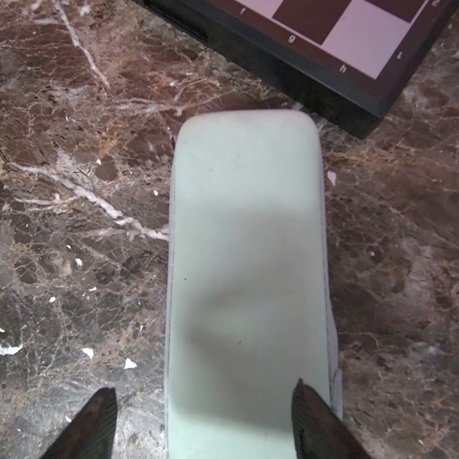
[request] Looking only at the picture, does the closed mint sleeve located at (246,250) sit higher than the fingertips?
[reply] Yes.
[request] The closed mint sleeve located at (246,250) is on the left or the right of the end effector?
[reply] Right.
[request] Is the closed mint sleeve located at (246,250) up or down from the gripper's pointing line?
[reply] Up.
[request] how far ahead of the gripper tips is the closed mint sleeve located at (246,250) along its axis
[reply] Roughly 2.1 in.
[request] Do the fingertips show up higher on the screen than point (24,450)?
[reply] Yes.
